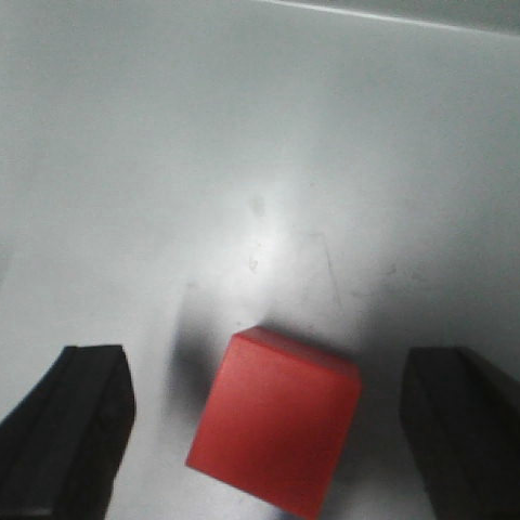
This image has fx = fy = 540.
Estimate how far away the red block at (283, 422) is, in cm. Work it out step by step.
Actual span ≈ 3.2 cm
Opposite edges: (210, 396), (342, 444)
Apparent span = sqrt((342 - 210)^2 + (444 - 396)^2) = 140 px
Distance = focal length * actual span / apparent span = 540 * 3.2 / 140 = 12.3 cm
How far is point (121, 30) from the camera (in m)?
0.18
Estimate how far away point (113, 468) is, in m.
0.10
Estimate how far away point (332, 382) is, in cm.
12.2
